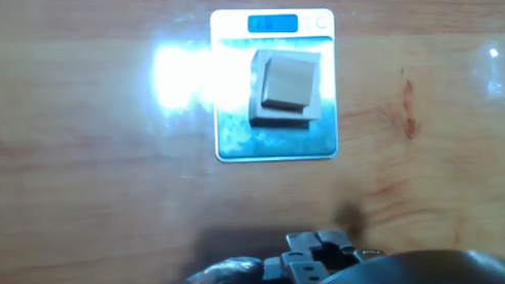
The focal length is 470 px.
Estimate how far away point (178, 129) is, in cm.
40.2
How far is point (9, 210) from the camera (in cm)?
39.1
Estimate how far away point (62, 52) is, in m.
0.396
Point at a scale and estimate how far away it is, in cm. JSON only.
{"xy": [247, 30], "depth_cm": 39.5}
